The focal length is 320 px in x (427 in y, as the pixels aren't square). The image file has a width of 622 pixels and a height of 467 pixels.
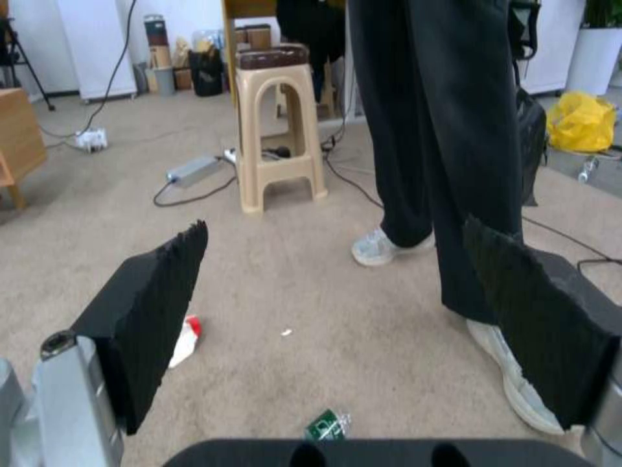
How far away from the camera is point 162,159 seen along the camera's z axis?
1940 mm

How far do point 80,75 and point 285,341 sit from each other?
3.745 meters

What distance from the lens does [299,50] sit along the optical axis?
4.335 feet

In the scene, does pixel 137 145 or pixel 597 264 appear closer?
pixel 597 264

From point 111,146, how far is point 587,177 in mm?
2783

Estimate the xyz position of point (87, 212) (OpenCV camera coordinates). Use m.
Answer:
(-1.008, -0.069, 1.427)

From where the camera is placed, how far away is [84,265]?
1.108 meters

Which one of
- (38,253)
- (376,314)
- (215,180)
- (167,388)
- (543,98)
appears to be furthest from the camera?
(543,98)

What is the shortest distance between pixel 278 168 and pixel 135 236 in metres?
0.605

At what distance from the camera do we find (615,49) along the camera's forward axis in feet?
8.487

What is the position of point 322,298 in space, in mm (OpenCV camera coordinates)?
(38, 145, 924)

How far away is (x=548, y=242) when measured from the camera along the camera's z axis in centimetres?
107.0

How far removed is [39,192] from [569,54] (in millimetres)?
3881

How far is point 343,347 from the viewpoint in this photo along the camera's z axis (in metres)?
0.786

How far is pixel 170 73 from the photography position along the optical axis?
140.25 inches

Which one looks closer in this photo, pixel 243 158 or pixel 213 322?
pixel 213 322

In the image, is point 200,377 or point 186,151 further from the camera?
point 186,151

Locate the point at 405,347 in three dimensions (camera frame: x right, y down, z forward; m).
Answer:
(0.239, 0.213, 0.777)

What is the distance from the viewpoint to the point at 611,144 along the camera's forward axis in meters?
1.721

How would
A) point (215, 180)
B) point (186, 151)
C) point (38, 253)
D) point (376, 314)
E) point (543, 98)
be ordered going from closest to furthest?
point (376, 314)
point (38, 253)
point (215, 180)
point (186, 151)
point (543, 98)

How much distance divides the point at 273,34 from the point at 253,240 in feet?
11.091

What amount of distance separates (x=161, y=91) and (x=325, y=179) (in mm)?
2905

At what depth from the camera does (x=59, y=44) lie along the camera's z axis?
135.01 inches
